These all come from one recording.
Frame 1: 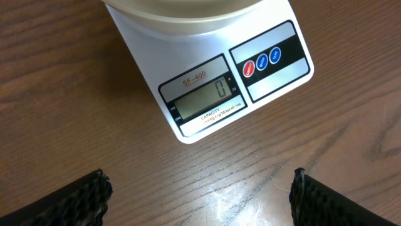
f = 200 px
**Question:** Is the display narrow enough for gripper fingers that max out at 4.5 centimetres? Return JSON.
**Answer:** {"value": true}

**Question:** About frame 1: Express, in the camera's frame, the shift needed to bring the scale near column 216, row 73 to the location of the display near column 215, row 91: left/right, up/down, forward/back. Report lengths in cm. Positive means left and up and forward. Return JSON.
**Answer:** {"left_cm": 0.1, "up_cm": -1.7, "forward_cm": 0.2}

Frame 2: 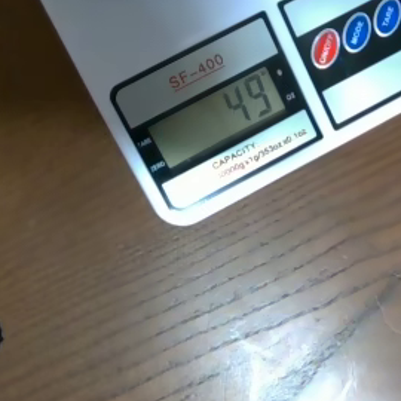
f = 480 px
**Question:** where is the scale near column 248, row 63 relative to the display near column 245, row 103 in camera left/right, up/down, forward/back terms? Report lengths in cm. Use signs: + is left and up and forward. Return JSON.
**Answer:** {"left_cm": -0.1, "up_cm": 1.5, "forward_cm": -0.2}

